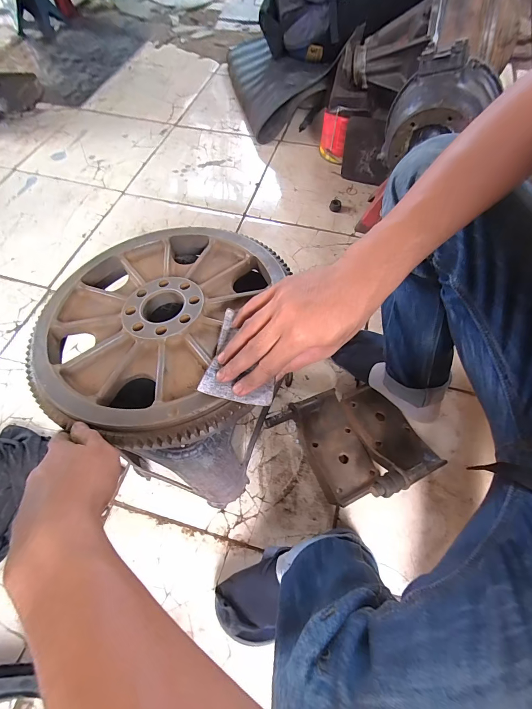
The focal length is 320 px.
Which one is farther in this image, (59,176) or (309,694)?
(59,176)

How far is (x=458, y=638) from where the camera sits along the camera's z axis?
164mm

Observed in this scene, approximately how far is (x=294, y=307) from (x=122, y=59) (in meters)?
1.71

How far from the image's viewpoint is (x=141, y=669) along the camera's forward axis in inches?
5.02

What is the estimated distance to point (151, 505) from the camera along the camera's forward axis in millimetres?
587

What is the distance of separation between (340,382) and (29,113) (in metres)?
1.46

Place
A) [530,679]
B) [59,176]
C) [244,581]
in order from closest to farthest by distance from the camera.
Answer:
[530,679]
[244,581]
[59,176]

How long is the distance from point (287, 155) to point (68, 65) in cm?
102.8

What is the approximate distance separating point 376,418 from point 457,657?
1.669 feet

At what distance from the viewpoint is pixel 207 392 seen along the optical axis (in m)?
0.30

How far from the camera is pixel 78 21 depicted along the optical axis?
1.49 meters

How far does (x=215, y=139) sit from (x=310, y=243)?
57.5 centimetres

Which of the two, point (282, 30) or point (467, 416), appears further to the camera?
point (282, 30)

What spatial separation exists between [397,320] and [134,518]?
22.79 inches

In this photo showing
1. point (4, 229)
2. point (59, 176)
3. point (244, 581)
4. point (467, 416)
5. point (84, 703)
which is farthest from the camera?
point (59, 176)

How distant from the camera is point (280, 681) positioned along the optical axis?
0.666 feet

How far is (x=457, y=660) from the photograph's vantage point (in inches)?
5.98

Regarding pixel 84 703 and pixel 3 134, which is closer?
pixel 84 703

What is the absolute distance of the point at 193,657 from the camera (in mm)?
139

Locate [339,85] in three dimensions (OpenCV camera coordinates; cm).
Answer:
(20.4, -74.8, 88.7)

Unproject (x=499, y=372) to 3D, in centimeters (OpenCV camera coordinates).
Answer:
(27.2, 2.1, 36.9)

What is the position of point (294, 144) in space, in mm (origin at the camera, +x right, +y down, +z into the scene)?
(101, -737, 1122)

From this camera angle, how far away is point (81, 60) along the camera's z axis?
132.6 centimetres
